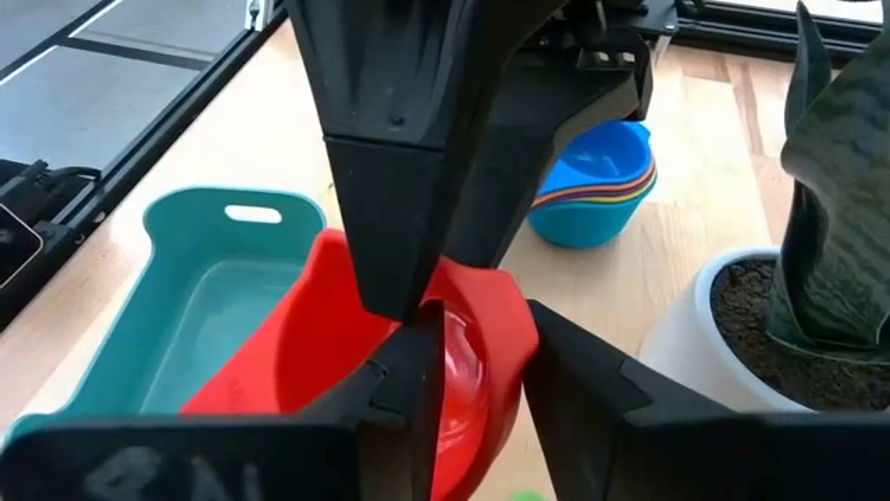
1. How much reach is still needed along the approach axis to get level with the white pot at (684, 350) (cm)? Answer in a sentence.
The remaining forward travel before the fingers are even with the white pot at (684, 350) is 9.2 centimeters.
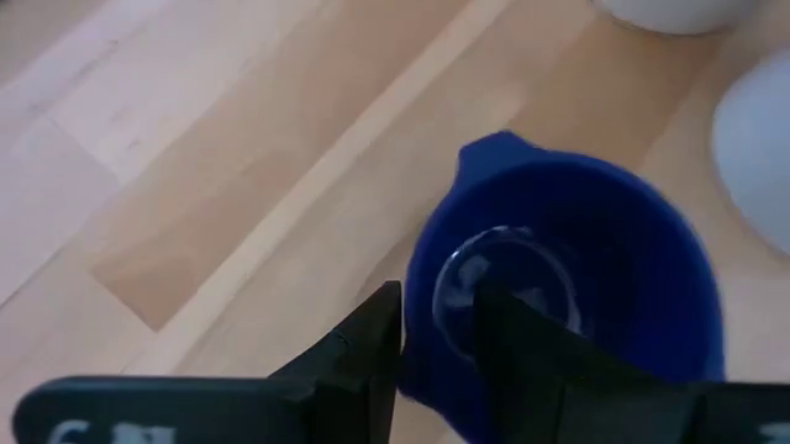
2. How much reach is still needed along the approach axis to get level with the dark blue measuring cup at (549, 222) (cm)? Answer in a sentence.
The remaining forward travel before the fingers are even with the dark blue measuring cup at (549, 222) is 1.7 centimeters.
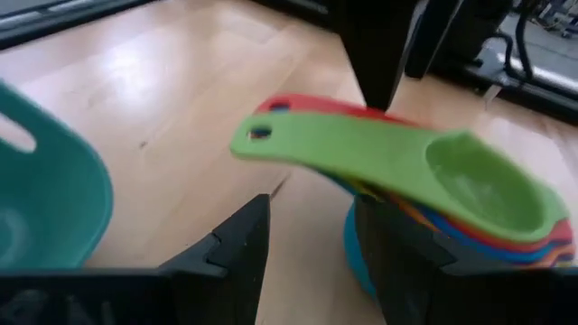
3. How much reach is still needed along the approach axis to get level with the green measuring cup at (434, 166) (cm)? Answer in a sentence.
The remaining forward travel before the fingers are even with the green measuring cup at (434, 166) is 2.0 centimeters.
